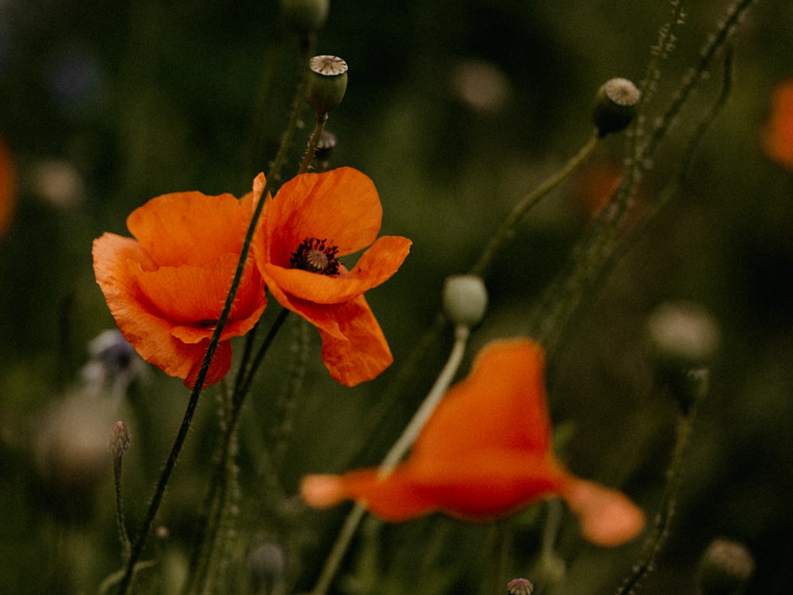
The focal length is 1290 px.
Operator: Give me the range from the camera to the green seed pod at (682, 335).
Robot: Around 22.4 cm.
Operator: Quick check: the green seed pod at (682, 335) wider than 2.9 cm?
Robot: No.
